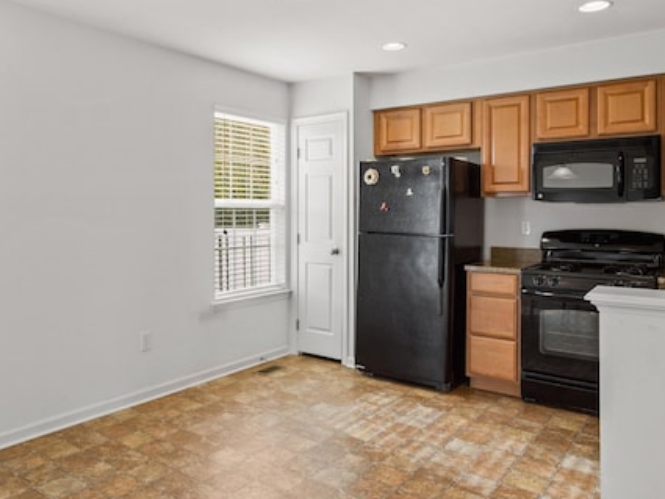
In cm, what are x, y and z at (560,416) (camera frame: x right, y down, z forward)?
(138, 102, 366)

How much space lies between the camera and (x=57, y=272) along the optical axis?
10.0 feet

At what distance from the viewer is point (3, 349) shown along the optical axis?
2.82 m

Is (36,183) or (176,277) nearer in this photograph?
(36,183)

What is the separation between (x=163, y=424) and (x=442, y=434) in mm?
1590

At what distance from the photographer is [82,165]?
124 inches

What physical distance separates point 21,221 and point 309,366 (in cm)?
247

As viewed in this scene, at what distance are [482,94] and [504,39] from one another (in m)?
0.54

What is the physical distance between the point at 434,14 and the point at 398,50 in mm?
695

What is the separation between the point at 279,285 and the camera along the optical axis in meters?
4.81

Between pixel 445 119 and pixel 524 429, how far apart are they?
7.39 ft

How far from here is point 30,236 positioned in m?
2.91

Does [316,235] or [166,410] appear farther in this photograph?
[316,235]

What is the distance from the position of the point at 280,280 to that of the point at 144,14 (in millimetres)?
2499

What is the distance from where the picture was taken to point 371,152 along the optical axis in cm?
466

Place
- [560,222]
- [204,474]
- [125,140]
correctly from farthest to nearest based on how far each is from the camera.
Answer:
[560,222] > [125,140] > [204,474]

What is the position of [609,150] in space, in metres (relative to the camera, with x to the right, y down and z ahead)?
(1.76, -0.64, 3.79)

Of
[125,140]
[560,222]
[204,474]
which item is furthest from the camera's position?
[560,222]

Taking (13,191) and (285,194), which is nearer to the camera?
(13,191)

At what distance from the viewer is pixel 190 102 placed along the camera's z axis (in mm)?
3831

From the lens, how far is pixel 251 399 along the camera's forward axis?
371cm

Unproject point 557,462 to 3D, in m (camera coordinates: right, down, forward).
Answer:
(1.10, 1.05, 2.98)

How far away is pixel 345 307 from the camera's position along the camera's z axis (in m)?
4.61
